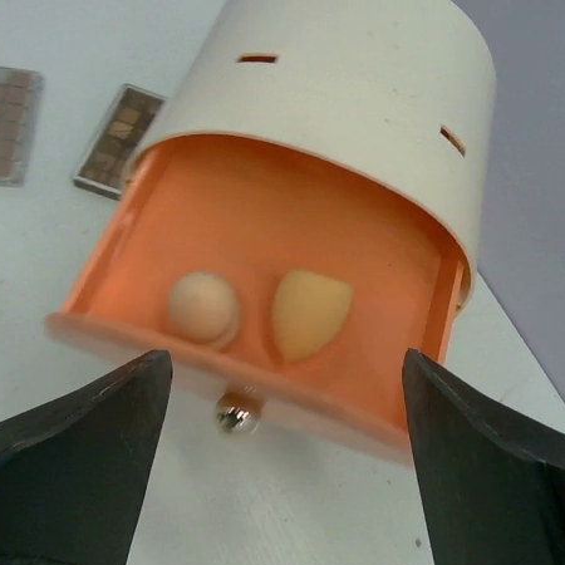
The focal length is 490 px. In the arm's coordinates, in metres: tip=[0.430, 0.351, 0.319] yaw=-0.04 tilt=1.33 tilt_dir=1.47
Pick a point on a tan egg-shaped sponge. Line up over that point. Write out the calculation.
Tan egg-shaped sponge: at (310, 301)
Where the gripper would land: (246, 420)
Error right in the image ≈ 0.032 m
Error up in the image ≈ 0.066 m
Image right, in the arm's axes = (cos(yaw), sin(yaw)) = (cos(-0.04), sin(-0.04)) = (0.999, -0.040)
Image up, in the arm's axes = (-sin(yaw), cos(yaw)) = (0.040, 0.999)
Move = error right × image right + error up × image up = 0.032 × (0.999, -0.040) + 0.066 × (0.040, 0.999) = (0.035, 0.065) m
Target = tip + move = (0.430, 0.351) + (0.035, 0.065) = (0.465, 0.416) m
Length of the move = √(0.035² + 0.065²) = 0.074 m
Lined up before the move (within 0.02 m)? 0.074 ≥ 0.02, so no
